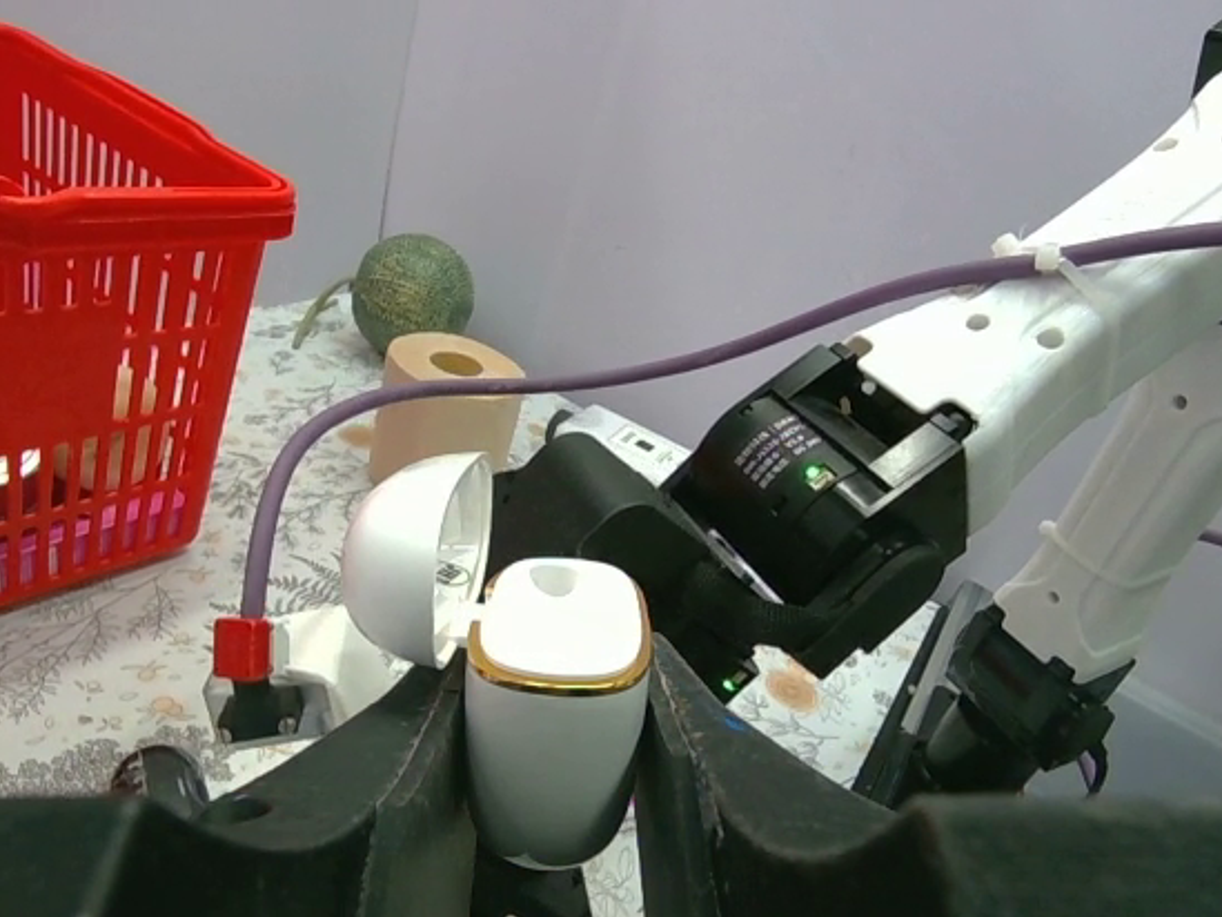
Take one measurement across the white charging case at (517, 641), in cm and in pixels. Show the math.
Real size ≈ 5.2 cm
Endpoints: (414, 465), (621, 819)
Size in the image = √((621 − 414)² + (819 − 465)²) = 410 px
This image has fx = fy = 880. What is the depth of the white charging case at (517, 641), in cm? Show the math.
Distance from the camera = focal length × real size ÷ size in the image = 880 × 5.2 ÷ 410 = 11.2 cm
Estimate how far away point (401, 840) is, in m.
0.068
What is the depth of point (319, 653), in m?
0.278
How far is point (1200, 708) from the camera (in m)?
0.749
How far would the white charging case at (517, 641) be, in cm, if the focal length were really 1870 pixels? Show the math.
Distance from the camera = focal length × real size ÷ size in the image = 1870 × 5.2 ÷ 410 = 23.7 cm
